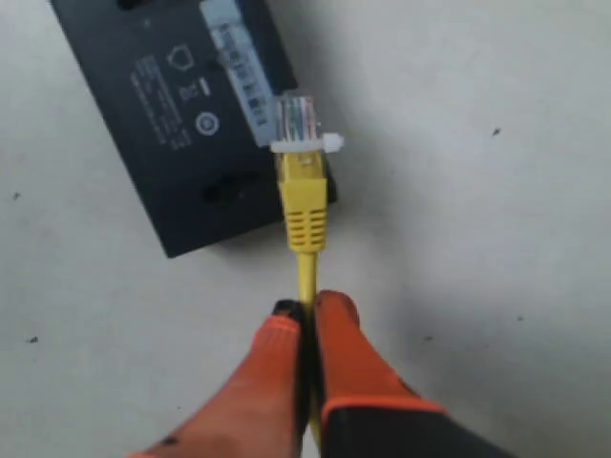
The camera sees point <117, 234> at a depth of 6.3 inches.
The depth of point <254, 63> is 4.7 inches.
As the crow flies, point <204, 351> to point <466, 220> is 3.9 inches.
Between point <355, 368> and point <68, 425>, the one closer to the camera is point <355, 368>.
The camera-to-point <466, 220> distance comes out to 6.0 inches.
